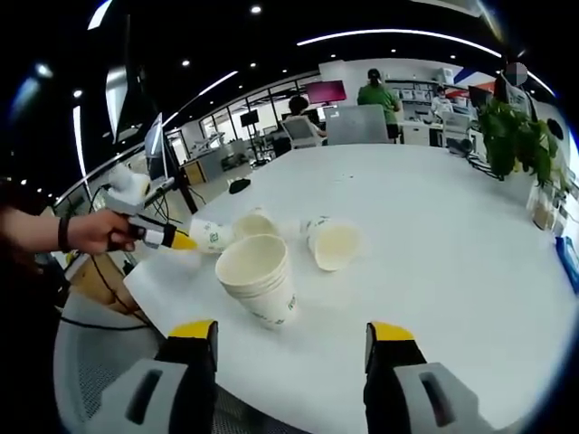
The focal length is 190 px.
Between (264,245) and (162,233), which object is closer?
(264,245)

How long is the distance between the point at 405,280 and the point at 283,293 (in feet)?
0.56

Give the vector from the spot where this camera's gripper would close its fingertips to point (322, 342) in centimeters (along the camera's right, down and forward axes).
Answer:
(2.4, 6.9, 6.1)

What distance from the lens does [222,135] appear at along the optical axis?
450.2cm

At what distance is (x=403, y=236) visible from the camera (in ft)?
0.96

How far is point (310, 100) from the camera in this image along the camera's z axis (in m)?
2.37

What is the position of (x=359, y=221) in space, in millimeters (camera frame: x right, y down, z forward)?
(135, -19, 359)

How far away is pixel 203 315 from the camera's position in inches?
10.08

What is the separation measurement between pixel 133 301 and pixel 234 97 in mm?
5850

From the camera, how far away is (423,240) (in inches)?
10.59

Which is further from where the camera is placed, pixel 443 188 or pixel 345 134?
pixel 345 134

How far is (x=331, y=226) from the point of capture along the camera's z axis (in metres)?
0.26

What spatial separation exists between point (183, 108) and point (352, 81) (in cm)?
431.4

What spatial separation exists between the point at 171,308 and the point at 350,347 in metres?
0.30

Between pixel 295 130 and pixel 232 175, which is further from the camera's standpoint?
pixel 232 175

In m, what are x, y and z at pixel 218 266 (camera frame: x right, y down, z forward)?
(-0.073, 0.035, 0.181)

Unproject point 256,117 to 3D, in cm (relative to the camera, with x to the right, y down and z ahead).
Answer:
(-72.6, -242.6, 346.5)

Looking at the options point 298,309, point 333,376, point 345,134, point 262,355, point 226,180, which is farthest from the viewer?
point 226,180

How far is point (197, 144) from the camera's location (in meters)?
4.32

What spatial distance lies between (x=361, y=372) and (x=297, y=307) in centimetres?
12.0

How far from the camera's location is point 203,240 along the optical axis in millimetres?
325

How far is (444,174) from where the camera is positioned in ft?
1.47

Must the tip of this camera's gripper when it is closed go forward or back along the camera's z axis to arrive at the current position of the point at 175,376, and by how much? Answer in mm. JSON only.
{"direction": "back", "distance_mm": 81}

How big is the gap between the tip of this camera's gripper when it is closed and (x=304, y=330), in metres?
0.10

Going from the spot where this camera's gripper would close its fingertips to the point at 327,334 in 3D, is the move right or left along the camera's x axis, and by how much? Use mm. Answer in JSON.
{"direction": "right", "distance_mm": 30}

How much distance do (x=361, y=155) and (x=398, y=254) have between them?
62.7cm

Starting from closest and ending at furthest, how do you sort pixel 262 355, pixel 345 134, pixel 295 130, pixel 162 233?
pixel 262 355
pixel 162 233
pixel 345 134
pixel 295 130
